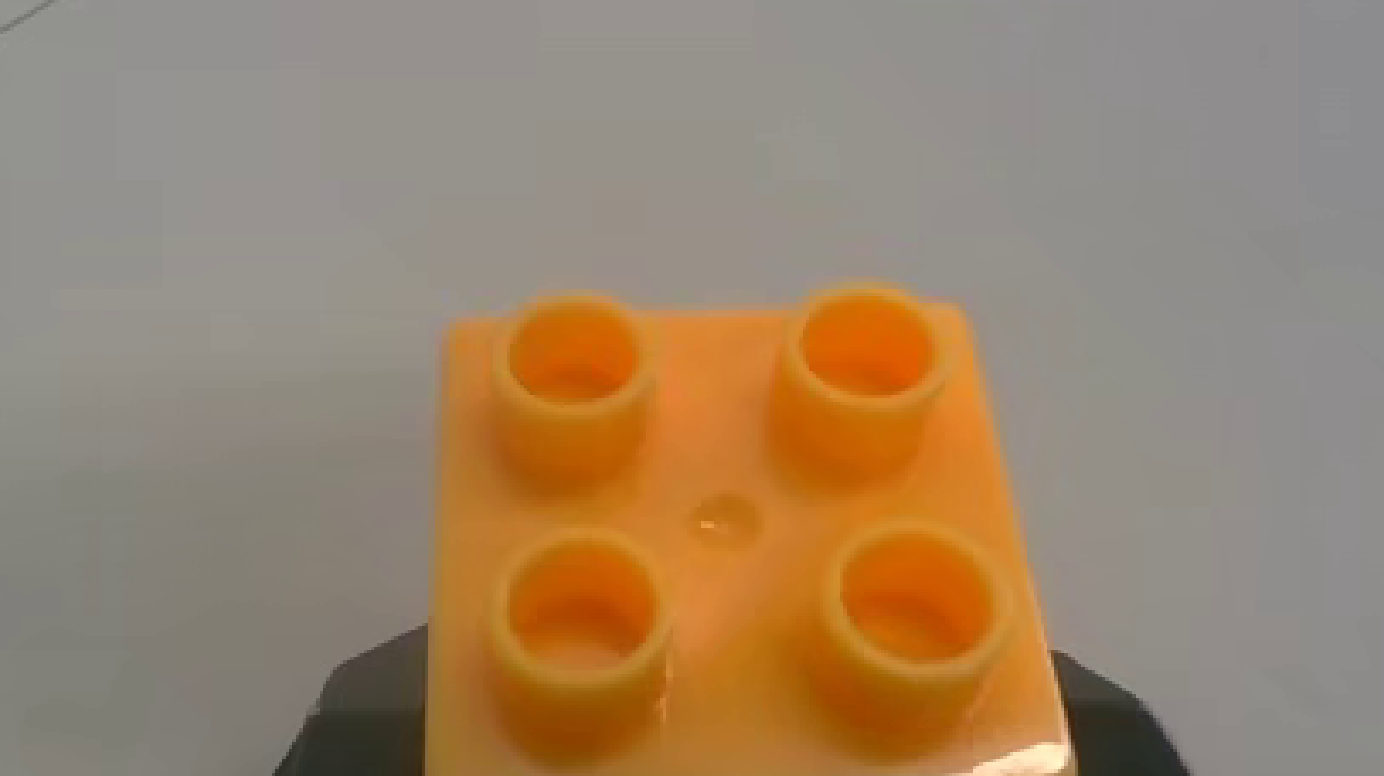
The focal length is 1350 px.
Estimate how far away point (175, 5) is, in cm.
16.4
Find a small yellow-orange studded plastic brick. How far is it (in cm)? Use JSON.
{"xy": [746, 723], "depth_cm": 6.8}
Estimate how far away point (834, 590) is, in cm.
6.8
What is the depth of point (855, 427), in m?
0.074
